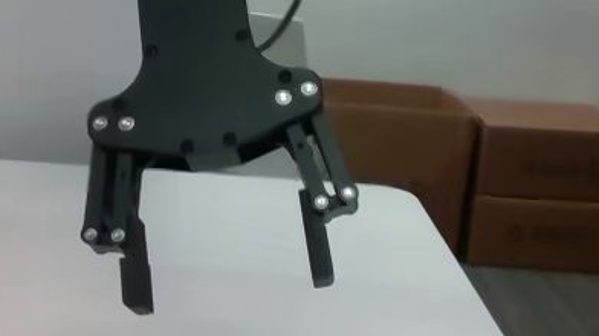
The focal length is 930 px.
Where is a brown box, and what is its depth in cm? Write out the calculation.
Location: (526, 234)
Endpoints: (543, 267), (547, 201)
Apparent size = sqrt((547 - 543)^2 + (267 - 201)^2) = 66 px
Real size ≈ 19.3 cm
Distance from the camera = focal length * real size / apparent size = 930 * 19.3 / 66 = 272.0 cm
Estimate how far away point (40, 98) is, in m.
0.836
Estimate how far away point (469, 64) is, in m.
2.930
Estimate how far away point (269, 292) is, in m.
0.562
